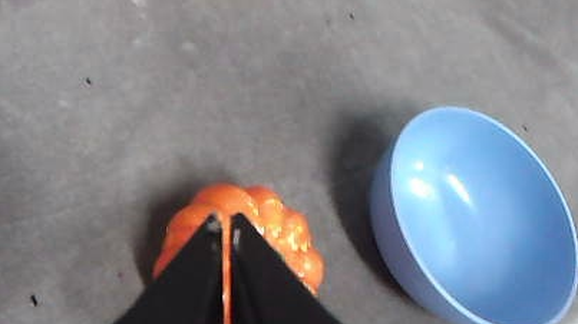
- the blue bowl how wide
Roughly is fine. Spell it out.
- five inches
- Which would the camera see as farther away: the blue bowl or the orange pumpkin?
- the blue bowl
